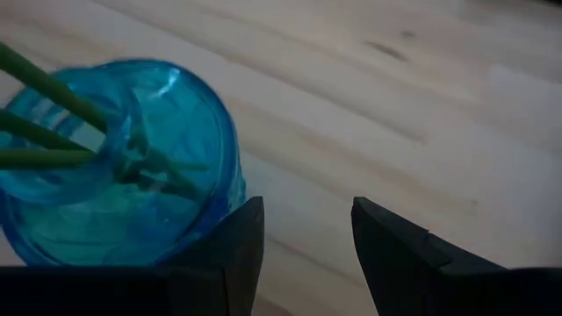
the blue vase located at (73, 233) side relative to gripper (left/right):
left
